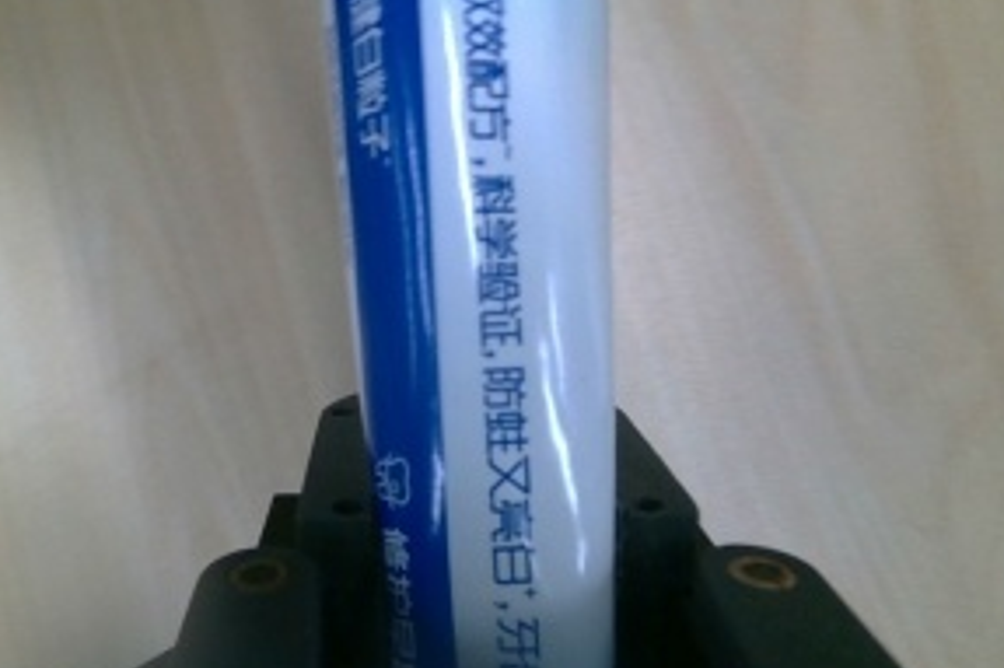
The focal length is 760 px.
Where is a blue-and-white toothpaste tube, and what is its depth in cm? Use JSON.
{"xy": [470, 68], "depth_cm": 6.6}
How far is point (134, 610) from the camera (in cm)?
19.2
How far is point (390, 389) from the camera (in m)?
0.073
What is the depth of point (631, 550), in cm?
7.8
